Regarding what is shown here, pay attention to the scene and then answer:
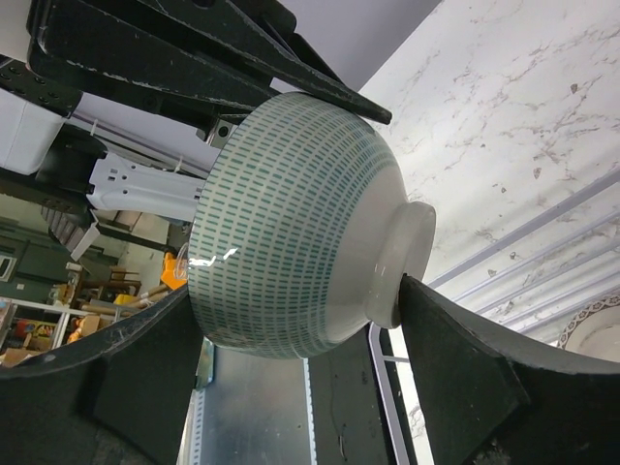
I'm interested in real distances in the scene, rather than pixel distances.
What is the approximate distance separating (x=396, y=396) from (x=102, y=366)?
1.288 feet

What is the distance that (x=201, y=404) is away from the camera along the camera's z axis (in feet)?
2.572

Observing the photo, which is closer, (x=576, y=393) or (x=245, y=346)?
(x=576, y=393)

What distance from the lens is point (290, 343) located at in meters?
0.131

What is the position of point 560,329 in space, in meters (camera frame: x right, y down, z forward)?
(0.203, 0.078, 0.301)

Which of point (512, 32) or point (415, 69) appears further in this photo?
point (415, 69)

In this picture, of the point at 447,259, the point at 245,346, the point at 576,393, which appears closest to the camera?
the point at 576,393

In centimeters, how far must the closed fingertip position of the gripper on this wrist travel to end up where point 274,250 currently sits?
4.0

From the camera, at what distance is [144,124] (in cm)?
75.3

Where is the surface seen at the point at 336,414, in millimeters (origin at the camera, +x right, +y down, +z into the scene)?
(35, 223, 465)

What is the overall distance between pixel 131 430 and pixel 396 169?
0.389 ft

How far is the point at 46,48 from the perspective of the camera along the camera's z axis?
0.417ft

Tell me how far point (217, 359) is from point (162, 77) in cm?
73.5

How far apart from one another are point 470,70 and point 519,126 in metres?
0.122

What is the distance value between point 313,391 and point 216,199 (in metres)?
0.459

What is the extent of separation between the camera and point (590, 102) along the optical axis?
337 millimetres

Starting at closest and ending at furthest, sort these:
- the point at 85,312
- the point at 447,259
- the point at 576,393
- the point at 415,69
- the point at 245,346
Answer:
the point at 576,393 → the point at 245,346 → the point at 447,259 → the point at 415,69 → the point at 85,312

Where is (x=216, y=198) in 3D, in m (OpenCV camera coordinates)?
(-0.028, -0.011, 0.114)

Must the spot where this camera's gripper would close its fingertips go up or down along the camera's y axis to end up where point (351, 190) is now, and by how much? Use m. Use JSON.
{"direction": "up", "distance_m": 0.034}

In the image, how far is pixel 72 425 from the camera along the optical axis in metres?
0.063

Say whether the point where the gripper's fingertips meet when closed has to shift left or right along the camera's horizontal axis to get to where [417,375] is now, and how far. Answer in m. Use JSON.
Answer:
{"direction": "right", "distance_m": 0.037}

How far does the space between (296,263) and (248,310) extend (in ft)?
0.072

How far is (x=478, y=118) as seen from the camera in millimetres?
434

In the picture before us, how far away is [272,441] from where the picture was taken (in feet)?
1.814

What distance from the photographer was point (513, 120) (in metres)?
0.394

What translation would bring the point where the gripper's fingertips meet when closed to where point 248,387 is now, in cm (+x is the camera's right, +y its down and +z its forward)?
(-10.2, 24.8, 50.6)
